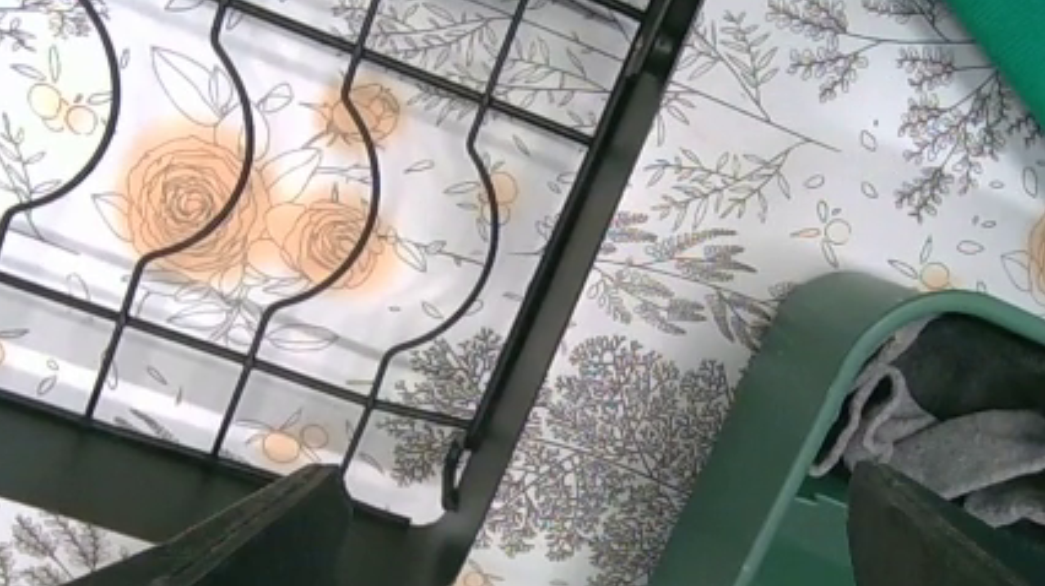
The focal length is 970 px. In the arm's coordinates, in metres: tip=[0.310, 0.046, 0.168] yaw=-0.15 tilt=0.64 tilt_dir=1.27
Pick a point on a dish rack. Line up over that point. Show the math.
Dish rack: at (50, 442)
Where the gripper would land: (546, 309)
Offset right in the picture ≈ -0.141 m
Offset up in the picture ≈ -0.032 m
Picture right, in the arm's axes = (cos(yaw), sin(yaw)) = (cos(-0.15), sin(-0.15)) = (0.989, -0.149)
Picture up, in the arm's axes = (-sin(yaw), cos(yaw)) = (0.149, 0.989)
Move = offset right × picture right + offset up × picture up = -0.141 × (0.989, -0.149) + (-0.032) × (0.149, 0.989) = (-0.144, -0.011) m
Goal = tip + move = (0.310, 0.046) + (-0.144, -0.011) = (0.166, 0.035) m
Distance to move = √((-0.144)² + (-0.011)²) = 0.144 m
Lined up to begin with (within 0.02 m)? 0.144 ≥ 0.02, so no
